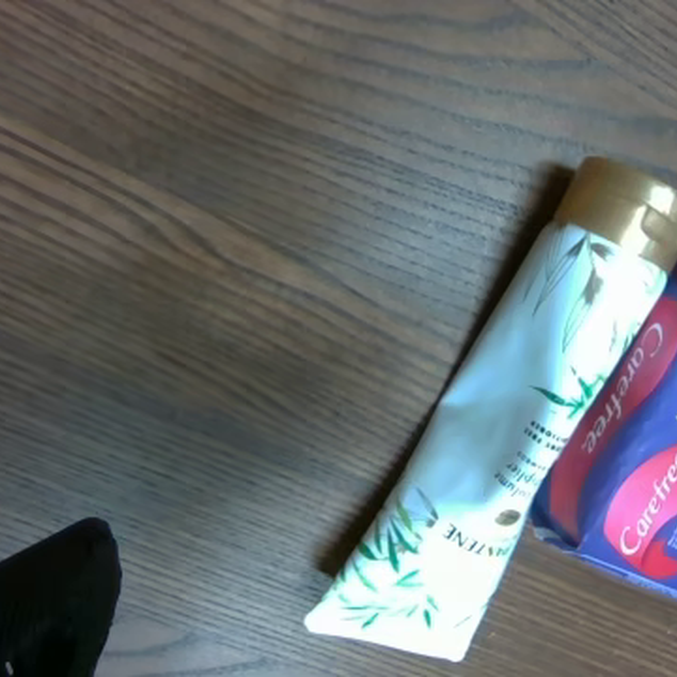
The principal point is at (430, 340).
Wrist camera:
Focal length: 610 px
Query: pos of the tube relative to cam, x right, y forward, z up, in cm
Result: (-0.8, 23.4, -9.8)
